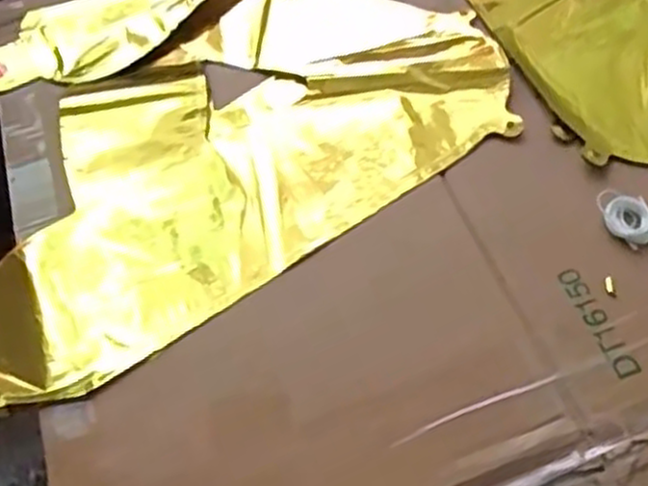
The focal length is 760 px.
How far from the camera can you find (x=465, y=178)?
0.448 m

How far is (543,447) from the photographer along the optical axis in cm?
36.1

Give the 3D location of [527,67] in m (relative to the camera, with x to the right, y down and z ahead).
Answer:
(0.134, -0.116, 0.495)

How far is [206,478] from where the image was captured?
1.207 feet

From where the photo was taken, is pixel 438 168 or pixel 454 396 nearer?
pixel 454 396

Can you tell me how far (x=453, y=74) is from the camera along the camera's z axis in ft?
1.592

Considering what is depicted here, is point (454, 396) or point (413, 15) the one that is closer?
point (454, 396)

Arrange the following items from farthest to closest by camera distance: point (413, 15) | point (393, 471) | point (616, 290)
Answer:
point (413, 15) → point (616, 290) → point (393, 471)

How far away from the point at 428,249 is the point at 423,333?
0.051 m

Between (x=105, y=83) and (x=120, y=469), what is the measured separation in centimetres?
26.2

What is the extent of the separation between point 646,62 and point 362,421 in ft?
0.998

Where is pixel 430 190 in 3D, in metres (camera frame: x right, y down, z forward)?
(0.063, -0.031, 0.445)

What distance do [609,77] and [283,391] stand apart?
29.3 cm

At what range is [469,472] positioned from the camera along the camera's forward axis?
1.176 feet

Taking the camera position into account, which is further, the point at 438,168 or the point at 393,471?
the point at 438,168

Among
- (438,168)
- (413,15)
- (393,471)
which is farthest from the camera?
(413,15)

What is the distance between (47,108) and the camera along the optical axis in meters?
0.500

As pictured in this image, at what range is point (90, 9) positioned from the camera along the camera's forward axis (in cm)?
55.2

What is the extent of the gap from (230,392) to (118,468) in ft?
0.210

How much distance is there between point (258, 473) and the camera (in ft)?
1.206

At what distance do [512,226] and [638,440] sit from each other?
12.9 centimetres

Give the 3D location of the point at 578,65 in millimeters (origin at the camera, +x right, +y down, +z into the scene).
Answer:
(167, -117, 496)

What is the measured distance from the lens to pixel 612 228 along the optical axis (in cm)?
42.2
